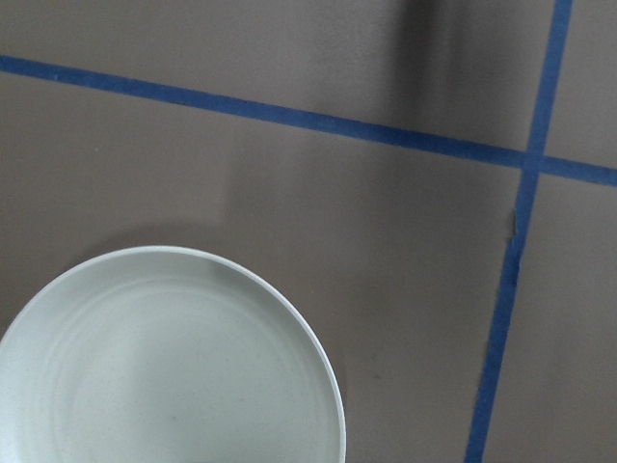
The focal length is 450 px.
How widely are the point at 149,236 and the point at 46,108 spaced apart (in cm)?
10.1

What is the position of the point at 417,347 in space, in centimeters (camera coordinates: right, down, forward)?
(6.3, 6.8, 25.8)

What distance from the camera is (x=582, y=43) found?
252 mm

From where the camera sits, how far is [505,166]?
0.254m

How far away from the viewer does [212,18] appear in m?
0.265

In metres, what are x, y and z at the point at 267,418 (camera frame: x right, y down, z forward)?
(-0.025, 0.110, 0.260)

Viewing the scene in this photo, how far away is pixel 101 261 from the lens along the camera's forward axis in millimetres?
243

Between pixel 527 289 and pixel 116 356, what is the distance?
0.243 meters

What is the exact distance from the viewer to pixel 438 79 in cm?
25.7

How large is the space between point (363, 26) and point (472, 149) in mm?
96

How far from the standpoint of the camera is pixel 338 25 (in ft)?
0.854

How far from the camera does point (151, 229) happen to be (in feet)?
0.882

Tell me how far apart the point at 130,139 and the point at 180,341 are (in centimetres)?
12.5

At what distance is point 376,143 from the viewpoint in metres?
0.259

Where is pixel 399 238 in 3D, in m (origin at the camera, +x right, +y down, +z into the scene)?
(0.052, 0.005, 0.259)

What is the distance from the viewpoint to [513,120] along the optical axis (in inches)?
10.00

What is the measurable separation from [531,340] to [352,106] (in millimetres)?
169

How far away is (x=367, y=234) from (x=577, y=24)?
0.169 metres
